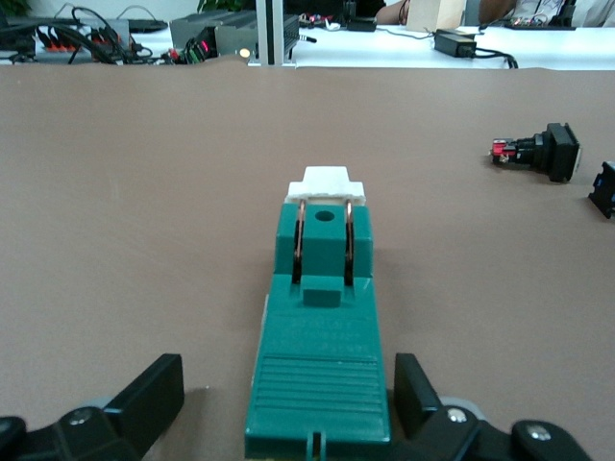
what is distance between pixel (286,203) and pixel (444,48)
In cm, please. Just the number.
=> 85.5
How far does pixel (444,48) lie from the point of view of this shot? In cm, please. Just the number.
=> 85.5
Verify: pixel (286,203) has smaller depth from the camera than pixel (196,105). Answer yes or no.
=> Yes.
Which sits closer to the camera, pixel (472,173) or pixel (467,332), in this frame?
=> pixel (467,332)
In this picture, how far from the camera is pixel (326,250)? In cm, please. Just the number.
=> 15.7
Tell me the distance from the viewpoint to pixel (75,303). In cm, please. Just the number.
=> 18.8
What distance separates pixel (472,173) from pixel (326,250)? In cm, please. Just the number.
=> 21.4
